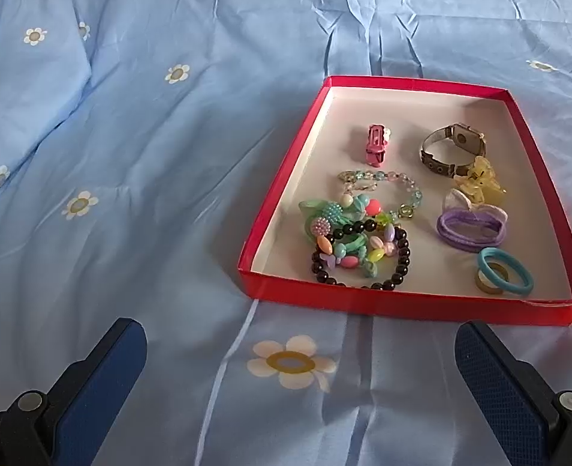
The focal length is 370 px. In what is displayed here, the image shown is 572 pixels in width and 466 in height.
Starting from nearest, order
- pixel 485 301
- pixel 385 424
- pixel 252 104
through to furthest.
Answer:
pixel 385 424 < pixel 485 301 < pixel 252 104

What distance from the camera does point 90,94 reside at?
0.62 metres

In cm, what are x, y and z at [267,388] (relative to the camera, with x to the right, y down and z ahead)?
(-1.0, 8.0, 17.8)

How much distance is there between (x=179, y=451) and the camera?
155 mm

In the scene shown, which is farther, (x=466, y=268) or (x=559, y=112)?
(x=559, y=112)

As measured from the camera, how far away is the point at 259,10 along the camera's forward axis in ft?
1.74

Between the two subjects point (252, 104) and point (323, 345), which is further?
point (252, 104)

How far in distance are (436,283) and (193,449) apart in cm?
17.0

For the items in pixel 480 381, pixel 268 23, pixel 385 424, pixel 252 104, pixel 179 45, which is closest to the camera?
pixel 480 381

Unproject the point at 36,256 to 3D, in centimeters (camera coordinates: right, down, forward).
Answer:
(-26.7, 2.8, 33.0)

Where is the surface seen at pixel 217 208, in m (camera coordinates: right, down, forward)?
(-0.053, -0.019, 0.285)

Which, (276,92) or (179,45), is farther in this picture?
(179,45)

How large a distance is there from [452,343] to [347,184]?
157mm

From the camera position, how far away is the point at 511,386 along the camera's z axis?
0.07 meters

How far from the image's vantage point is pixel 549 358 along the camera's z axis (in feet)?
0.52

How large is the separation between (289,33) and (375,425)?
0.55 meters

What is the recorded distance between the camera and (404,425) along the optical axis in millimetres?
151

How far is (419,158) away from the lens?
0.31 metres

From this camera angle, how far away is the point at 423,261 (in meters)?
0.23

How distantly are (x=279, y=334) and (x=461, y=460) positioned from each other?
0.408ft

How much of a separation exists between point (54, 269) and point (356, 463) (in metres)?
0.31

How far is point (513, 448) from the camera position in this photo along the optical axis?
0.209 feet

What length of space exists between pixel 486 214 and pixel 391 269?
0.08 metres
